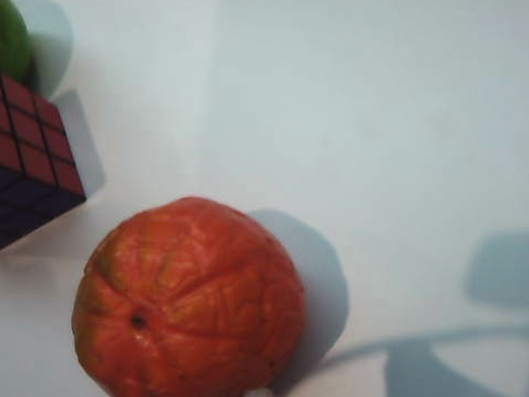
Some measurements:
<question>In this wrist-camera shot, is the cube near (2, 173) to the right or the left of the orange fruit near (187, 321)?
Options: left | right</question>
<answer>left</answer>
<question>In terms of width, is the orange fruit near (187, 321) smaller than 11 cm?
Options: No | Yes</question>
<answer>Yes</answer>
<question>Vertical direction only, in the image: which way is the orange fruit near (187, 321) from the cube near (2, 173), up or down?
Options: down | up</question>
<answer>down</answer>
